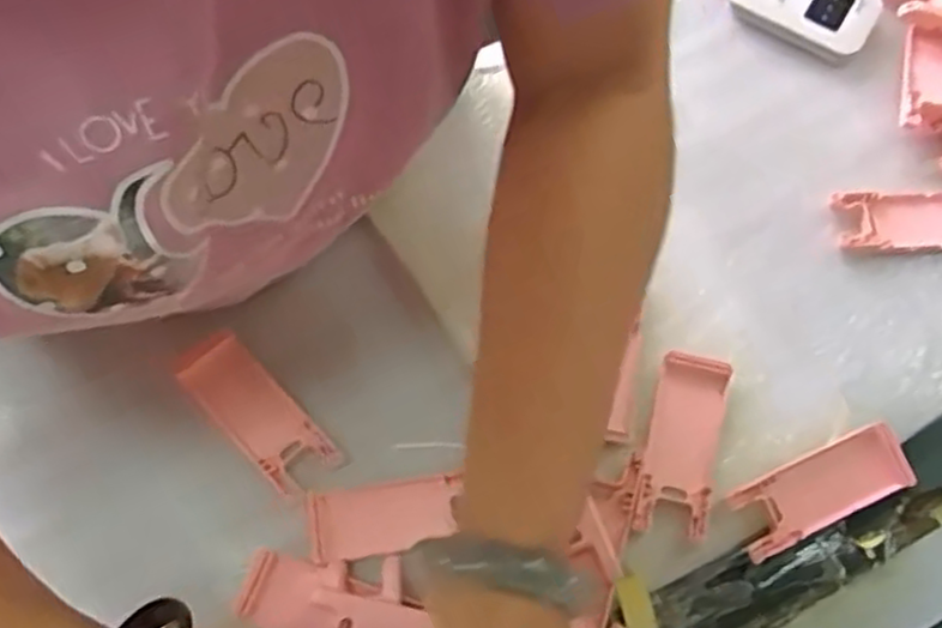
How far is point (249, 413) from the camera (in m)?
0.457
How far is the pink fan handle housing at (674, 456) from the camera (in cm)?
44.9
